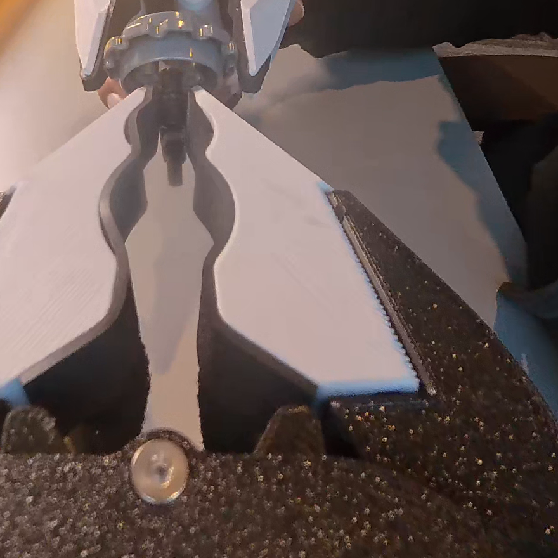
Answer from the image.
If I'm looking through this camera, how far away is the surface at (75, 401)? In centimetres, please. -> 7.1 centimetres
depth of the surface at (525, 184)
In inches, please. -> 12.9 inches
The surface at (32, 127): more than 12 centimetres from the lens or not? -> Yes
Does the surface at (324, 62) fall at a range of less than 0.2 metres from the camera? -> No
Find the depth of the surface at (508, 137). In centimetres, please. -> 36.4 centimetres
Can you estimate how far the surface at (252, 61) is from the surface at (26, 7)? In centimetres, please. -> 33.0 centimetres
